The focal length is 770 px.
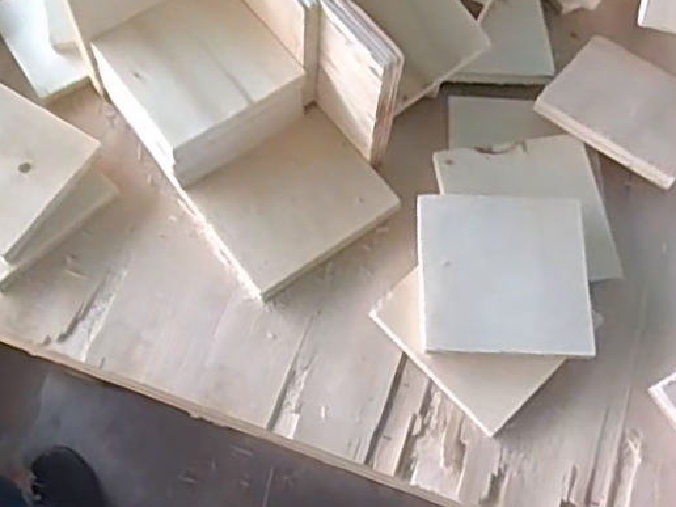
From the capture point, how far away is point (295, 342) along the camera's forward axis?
17.66 inches

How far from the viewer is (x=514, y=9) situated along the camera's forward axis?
1.781 feet

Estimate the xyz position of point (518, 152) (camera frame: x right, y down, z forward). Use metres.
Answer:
(0.112, -0.063, 0.490)

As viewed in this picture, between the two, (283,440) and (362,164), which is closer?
(283,440)

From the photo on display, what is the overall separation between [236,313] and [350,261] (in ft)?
0.248

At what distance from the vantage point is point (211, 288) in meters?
0.463

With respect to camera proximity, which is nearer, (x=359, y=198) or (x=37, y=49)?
(x=359, y=198)

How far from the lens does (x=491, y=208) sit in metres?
0.458

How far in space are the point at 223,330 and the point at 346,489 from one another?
63.8 cm

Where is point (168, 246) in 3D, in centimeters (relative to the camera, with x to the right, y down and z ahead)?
(-10.5, -0.4, 47.4)

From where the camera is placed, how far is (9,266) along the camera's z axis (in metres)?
0.450

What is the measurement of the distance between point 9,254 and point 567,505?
13.44 inches

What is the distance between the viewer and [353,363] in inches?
17.41

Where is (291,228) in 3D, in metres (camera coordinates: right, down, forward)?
(-0.028, -0.015, 0.466)

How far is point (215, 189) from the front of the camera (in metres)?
0.476

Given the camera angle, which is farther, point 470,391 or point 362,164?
point 362,164

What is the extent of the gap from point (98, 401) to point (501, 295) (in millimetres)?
784

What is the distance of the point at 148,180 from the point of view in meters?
0.492

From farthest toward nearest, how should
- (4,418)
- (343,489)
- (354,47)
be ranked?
(343,489), (4,418), (354,47)

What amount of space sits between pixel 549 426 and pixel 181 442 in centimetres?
70.7

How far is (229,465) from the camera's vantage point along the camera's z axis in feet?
3.414

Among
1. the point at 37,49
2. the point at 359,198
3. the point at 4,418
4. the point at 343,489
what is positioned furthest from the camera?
the point at 343,489

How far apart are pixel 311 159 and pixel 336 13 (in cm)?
10.3
